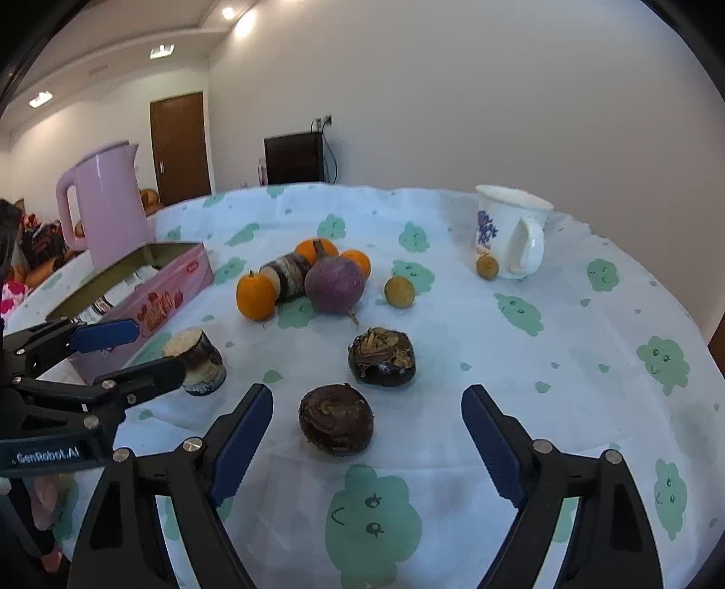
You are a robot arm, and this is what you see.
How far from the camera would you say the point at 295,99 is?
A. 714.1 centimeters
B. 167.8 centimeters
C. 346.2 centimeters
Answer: B
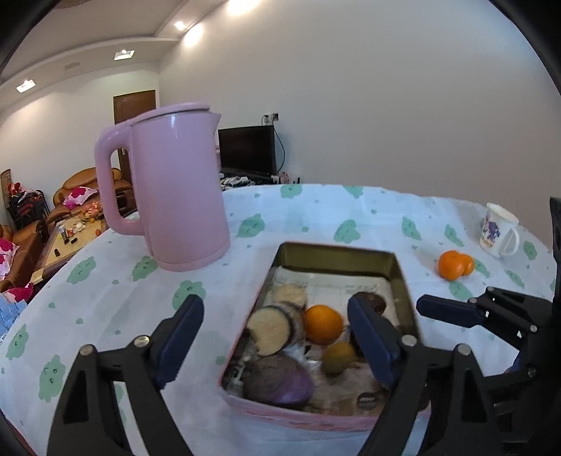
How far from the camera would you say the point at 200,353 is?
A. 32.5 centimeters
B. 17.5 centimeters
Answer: B
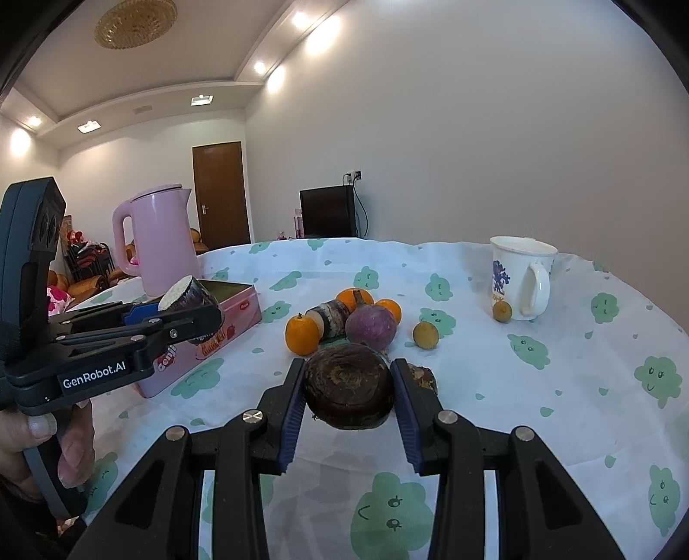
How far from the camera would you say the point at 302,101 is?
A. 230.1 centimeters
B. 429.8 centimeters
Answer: A
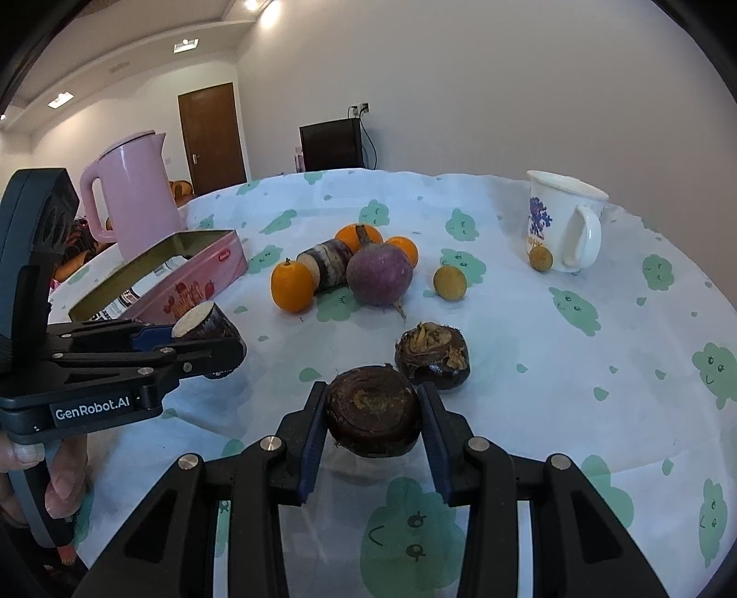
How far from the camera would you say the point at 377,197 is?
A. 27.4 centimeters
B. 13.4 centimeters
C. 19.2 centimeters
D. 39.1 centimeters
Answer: D
